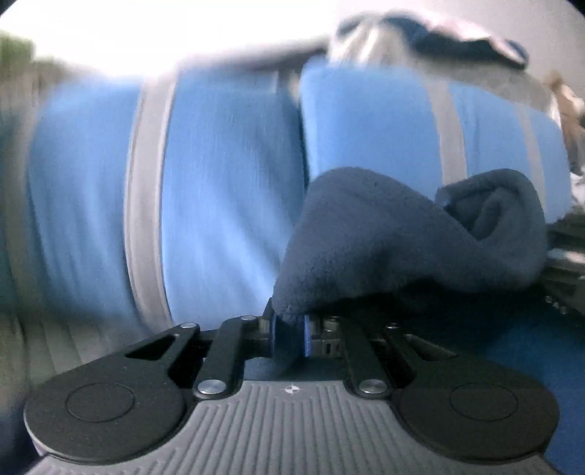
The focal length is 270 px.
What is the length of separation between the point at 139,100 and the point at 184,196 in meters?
0.15

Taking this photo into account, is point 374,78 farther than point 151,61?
No

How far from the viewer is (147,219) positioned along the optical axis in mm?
284

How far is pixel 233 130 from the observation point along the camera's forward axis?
0.31 meters

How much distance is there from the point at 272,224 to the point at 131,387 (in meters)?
0.27

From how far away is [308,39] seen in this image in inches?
20.69

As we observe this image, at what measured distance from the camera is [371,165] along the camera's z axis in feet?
1.13

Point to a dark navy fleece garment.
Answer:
(395,241)

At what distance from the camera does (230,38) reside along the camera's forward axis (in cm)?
50.9

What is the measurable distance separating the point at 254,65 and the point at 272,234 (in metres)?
0.31

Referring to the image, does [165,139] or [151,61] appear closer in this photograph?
[165,139]

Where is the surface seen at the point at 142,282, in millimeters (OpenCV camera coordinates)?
(-181, 45, 295)

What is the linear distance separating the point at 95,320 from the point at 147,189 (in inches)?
7.23

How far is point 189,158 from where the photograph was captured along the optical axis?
0.29 metres

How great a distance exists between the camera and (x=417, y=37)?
0.35 metres

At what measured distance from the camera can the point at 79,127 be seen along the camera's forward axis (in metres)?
0.25

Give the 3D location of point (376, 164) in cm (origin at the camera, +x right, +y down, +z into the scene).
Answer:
(11.3, -10.9, 34.3)
